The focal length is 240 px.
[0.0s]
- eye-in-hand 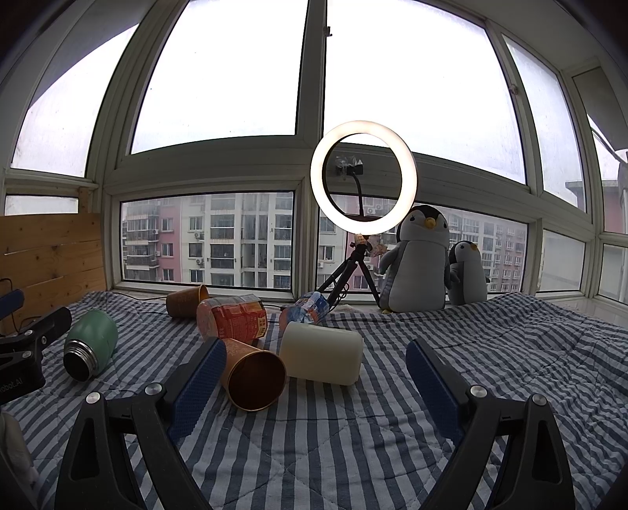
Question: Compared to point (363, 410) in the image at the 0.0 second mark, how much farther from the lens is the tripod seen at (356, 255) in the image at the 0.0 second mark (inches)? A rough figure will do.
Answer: 13 inches.

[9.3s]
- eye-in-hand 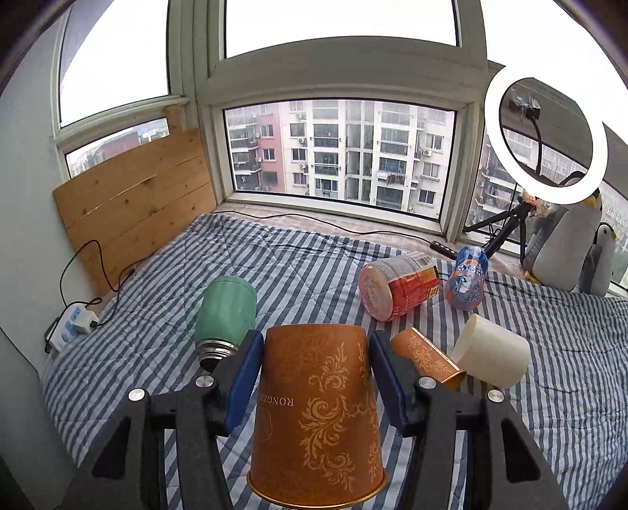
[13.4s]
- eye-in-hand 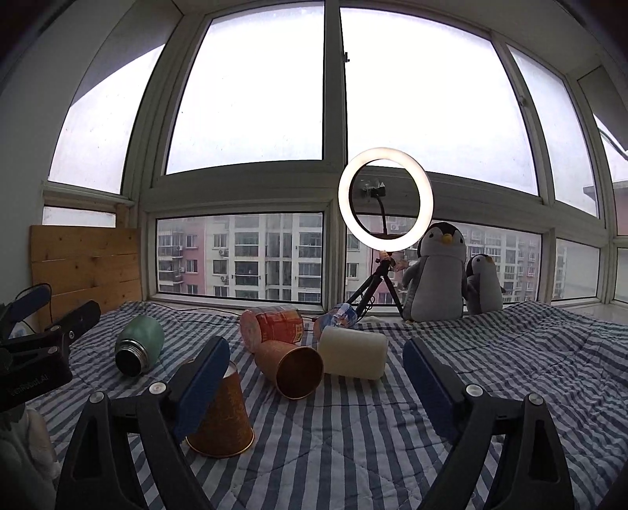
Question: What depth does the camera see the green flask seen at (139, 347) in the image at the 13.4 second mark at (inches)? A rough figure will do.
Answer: 11 inches.

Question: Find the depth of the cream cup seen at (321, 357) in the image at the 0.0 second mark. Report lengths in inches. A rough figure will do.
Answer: 11 inches.

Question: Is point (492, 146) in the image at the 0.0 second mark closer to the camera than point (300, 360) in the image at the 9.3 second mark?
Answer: No.

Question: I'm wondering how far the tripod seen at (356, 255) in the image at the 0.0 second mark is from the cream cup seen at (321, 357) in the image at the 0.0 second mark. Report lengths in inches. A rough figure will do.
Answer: 13 inches.

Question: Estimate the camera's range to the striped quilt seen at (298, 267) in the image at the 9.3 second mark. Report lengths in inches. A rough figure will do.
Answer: 17 inches.

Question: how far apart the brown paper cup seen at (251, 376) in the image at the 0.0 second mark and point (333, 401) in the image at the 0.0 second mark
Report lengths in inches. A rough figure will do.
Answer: 4 inches.

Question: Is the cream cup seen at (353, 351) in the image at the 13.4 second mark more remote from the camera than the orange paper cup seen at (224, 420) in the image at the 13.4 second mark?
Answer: Yes.

